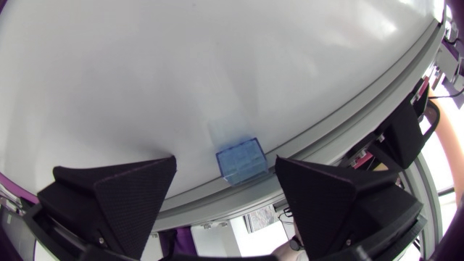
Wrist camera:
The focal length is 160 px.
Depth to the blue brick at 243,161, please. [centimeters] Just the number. 10.9
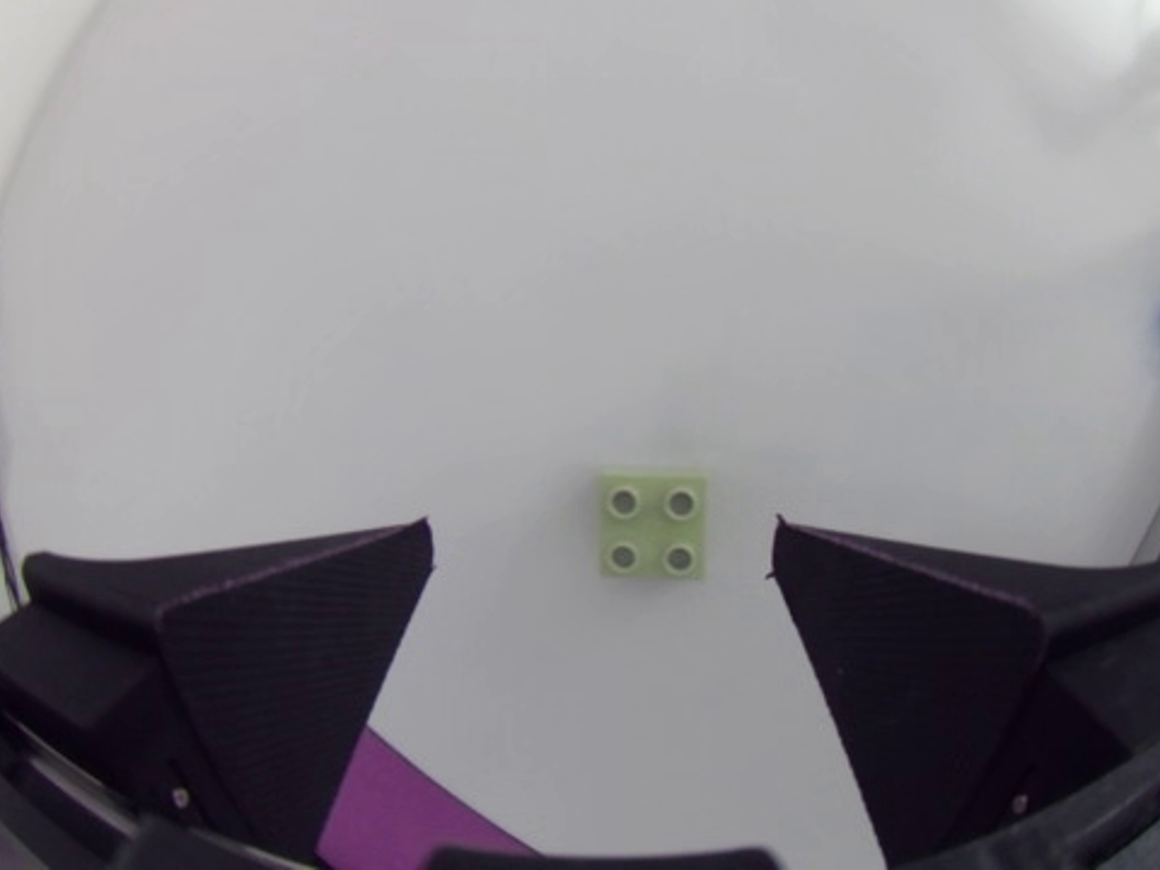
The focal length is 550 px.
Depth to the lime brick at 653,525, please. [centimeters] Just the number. 15.2
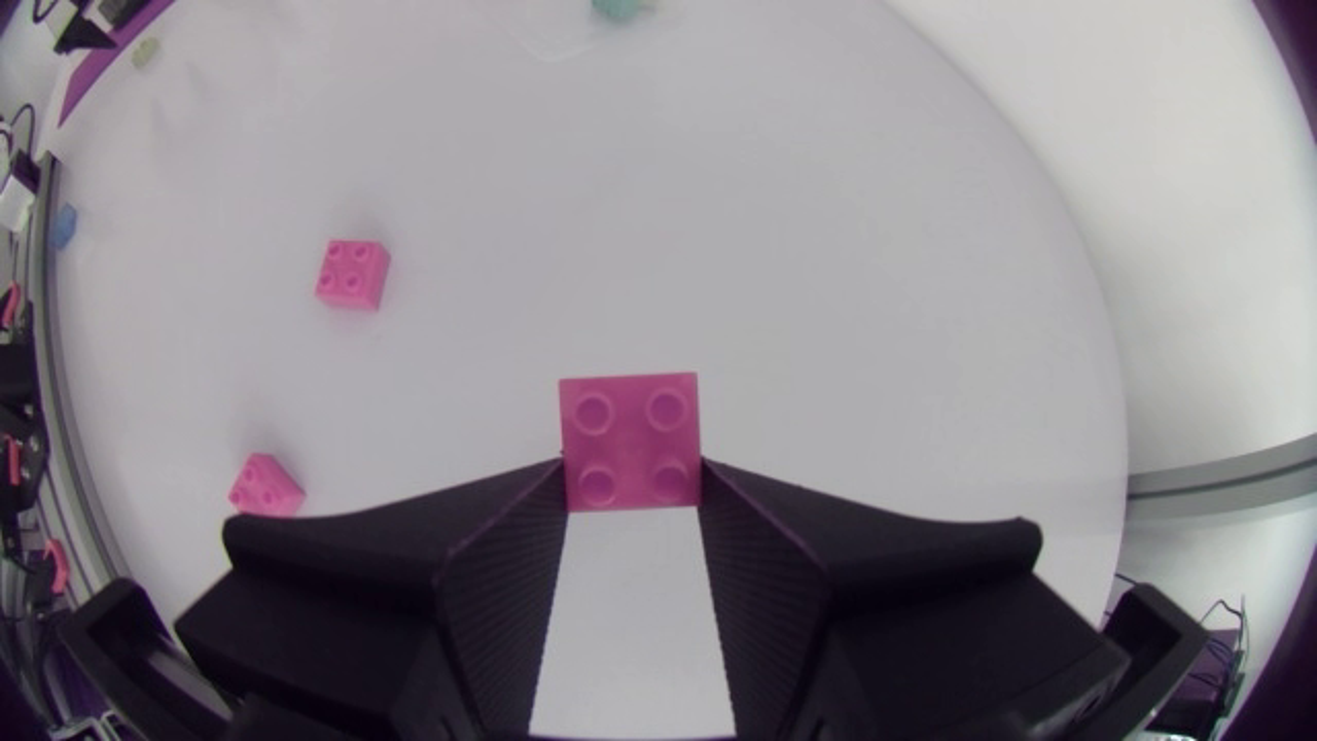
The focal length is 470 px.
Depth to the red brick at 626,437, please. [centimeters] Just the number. 9.7
